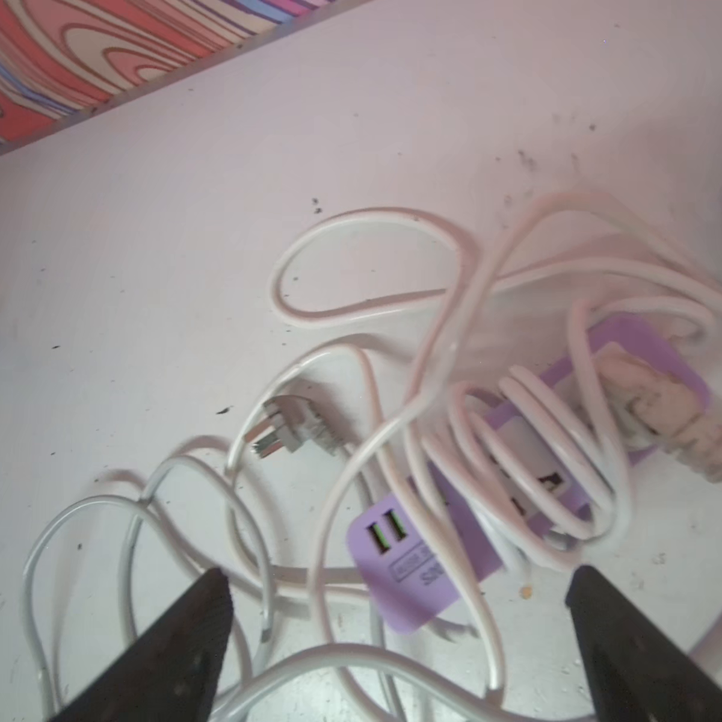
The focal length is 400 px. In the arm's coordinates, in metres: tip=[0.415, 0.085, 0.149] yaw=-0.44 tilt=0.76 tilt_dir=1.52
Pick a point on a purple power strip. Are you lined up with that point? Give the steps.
Purple power strip: pixel (405, 565)
Where the gripper would land if lowered vertically: (462, 538)
Gap right in the picture ≈ -0.026 m
Gap up in the picture ≈ -0.012 m
Picture right, in the arm's axes = (cos(yaw), sin(yaw)) = (cos(-0.44), sin(-0.44)) = (0.905, -0.426)
Picture up, in the arm's axes = (-sin(yaw), cos(yaw)) = (0.426, 0.905)
Move = gap right × picture right + gap up × picture up = -0.026 × (0.905, -0.426) + (-0.012) × (0.426, 0.905) = (-0.029, 0.000) m
New position = tip + move = (0.415, 0.085) + (-0.029, 0.000) = (0.386, 0.085) m
Length of the move = √((-0.029)² + 0.000²) = 0.029 m
Lined up (within 0.02 m)? 0.029 ≥ 0.02, so no
